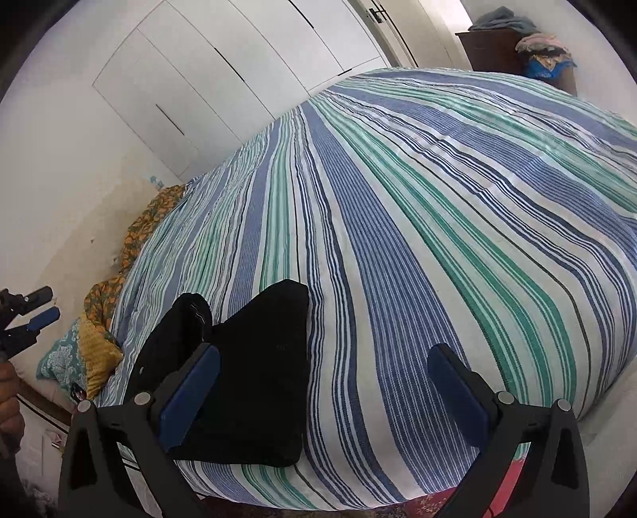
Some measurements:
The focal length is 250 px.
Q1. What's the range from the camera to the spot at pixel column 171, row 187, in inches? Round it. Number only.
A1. 56

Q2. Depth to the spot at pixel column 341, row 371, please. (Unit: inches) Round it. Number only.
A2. 6

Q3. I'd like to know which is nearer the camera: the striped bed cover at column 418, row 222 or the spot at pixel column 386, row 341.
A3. spot at pixel column 386, row 341

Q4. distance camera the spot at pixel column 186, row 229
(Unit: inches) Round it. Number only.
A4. 31

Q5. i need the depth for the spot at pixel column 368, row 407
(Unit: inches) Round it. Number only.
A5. 5

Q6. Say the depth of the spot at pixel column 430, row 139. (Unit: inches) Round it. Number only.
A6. 11

